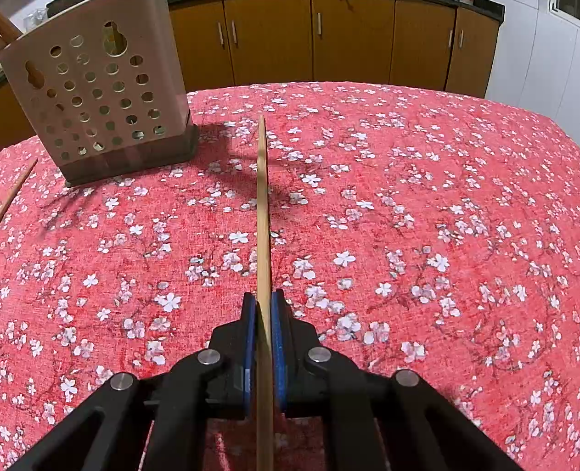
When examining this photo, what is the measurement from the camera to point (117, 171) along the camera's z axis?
196 millimetres

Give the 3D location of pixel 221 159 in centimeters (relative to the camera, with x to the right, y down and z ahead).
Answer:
(-5.1, -5.7, 20.4)

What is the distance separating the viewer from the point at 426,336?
0.384 ft

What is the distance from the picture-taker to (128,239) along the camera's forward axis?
0.155m

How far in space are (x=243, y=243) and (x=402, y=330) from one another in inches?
3.69

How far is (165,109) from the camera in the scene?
170mm

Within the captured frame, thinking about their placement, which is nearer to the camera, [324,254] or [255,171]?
[324,254]

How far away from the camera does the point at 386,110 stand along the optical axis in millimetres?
258

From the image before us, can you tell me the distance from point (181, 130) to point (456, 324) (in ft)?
0.706

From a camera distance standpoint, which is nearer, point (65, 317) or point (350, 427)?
point (350, 427)

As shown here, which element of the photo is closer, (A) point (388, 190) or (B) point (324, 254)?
(B) point (324, 254)

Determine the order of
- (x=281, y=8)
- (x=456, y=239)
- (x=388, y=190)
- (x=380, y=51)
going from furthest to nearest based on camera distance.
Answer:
(x=380, y=51) > (x=281, y=8) > (x=388, y=190) > (x=456, y=239)

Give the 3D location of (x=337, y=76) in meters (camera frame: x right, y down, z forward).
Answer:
(0.248, -0.774, 1.226)

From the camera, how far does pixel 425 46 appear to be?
1094 millimetres

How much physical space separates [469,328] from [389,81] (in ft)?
4.875

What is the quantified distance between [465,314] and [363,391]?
0.091m

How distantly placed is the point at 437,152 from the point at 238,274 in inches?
7.63

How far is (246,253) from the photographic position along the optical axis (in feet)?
0.490

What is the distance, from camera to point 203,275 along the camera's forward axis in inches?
5.52

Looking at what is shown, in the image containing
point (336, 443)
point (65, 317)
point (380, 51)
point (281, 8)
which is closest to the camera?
point (336, 443)

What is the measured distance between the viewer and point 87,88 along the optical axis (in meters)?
0.137

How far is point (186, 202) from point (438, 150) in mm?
208

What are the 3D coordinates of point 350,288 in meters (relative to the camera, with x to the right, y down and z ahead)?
(0.030, 0.026, 0.135)
